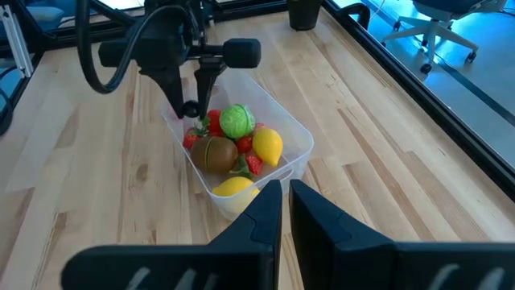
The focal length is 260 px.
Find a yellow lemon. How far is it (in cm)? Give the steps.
Pixel: (267, 141)
Edges: (253, 138), (281, 152)
Size in the image = sqrt((281 - 253)**2 + (152 - 138)**2) = 31 px
True size ~ 4.0 cm
Distance from the camera = focal length * true size / size in the image = 260 * 4.0 / 31 = 33.5 cm
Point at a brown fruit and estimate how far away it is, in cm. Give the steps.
Pixel: (213, 150)
Edges: (191, 155), (237, 155)
Size in the image = 237 - 191 = 46 px
True size ~ 6.6 cm
Distance from the camera = focal length * true size / size in the image = 260 * 6.6 / 46 = 37.3 cm
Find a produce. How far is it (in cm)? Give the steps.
Pixel: (236, 118)
Edges: (222, 128), (251, 114)
Size in the image = sqrt((251 - 222)**2 + (128 - 114)**2) = 32 px
True size ~ 4.6 cm
Distance from the camera = focal length * true size / size in the image = 260 * 4.6 / 32 = 37.4 cm
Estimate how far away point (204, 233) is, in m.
0.331
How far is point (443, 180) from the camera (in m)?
0.363
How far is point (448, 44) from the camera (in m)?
2.101
